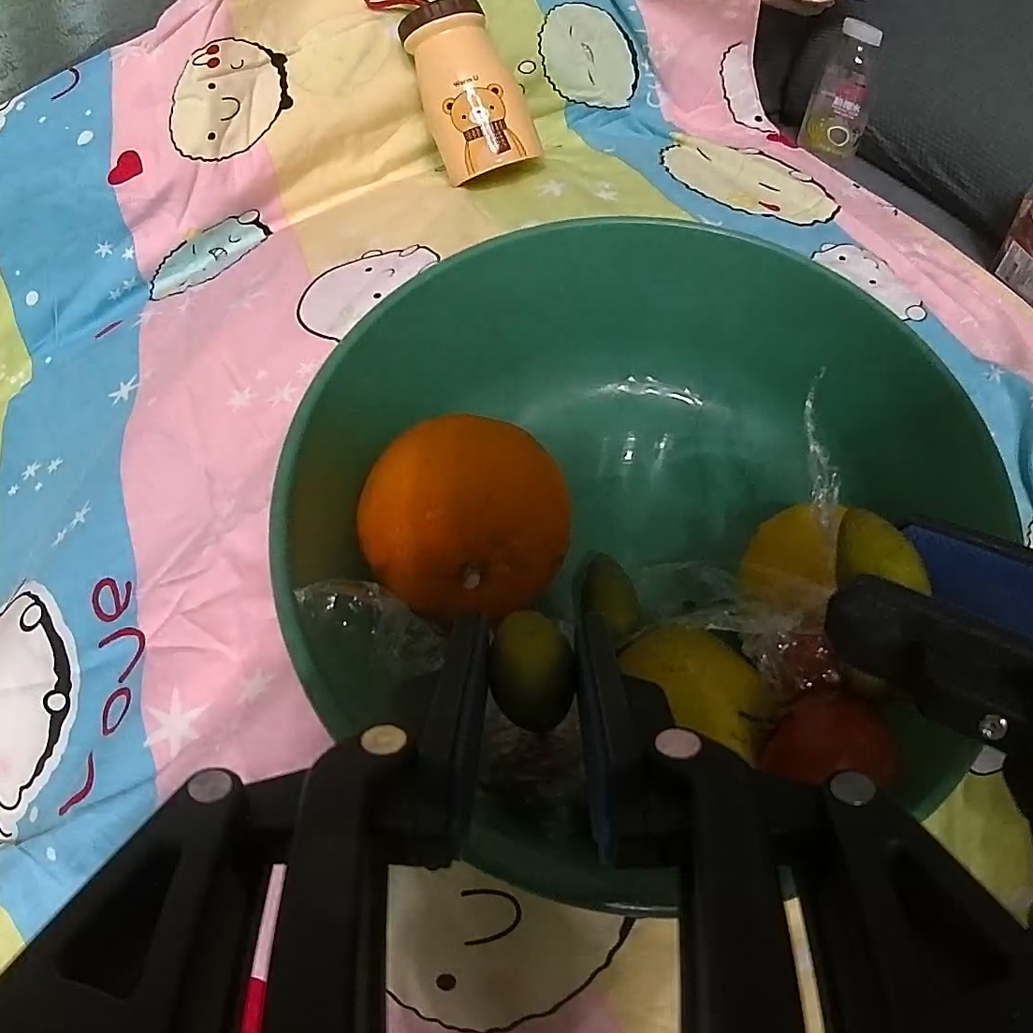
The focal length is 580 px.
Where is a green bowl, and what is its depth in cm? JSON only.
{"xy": [658, 356], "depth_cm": 22.3}
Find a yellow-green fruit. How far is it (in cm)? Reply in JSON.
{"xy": [710, 685], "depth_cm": 13.1}
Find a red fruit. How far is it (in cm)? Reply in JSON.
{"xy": [829, 732], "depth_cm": 10.4}
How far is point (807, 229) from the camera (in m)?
0.355
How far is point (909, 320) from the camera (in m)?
0.300
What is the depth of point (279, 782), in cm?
7.2
